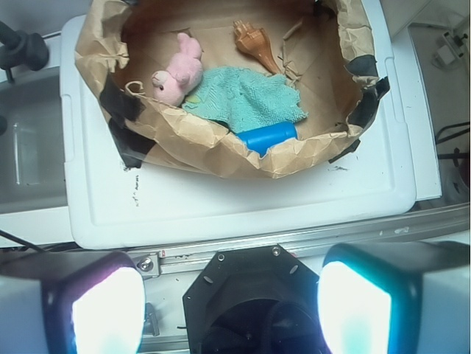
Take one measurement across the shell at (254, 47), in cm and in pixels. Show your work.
Actual span ≈ 3.7 cm
Endpoints: (241, 52), (270, 42)
Apparent span = √((270 − 241)² + (52 − 42)²) = 31 px
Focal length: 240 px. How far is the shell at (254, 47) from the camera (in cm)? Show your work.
Depth = focal length × actual span / apparent span = 240 × 3.7 / 31 = 28.6 cm
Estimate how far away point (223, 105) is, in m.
0.280
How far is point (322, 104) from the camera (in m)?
0.291
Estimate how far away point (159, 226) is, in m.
0.290
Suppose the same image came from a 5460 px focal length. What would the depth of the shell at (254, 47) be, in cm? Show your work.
Depth = focal length × actual span / apparent span = 5460 × 3.7 / 31 = 651.7 cm
